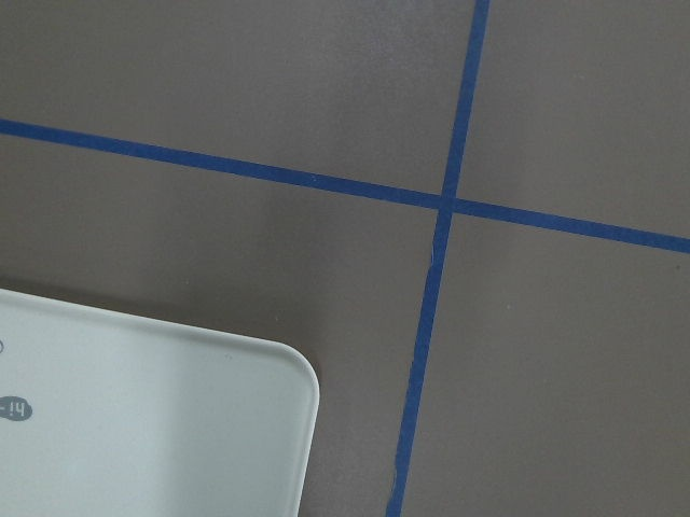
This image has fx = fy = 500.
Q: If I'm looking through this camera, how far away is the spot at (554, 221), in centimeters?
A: 34.2
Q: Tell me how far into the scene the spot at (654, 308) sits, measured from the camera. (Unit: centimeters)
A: 34.0
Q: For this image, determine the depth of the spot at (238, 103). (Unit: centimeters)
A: 34.6
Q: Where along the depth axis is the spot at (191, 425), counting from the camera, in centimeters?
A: 33.7
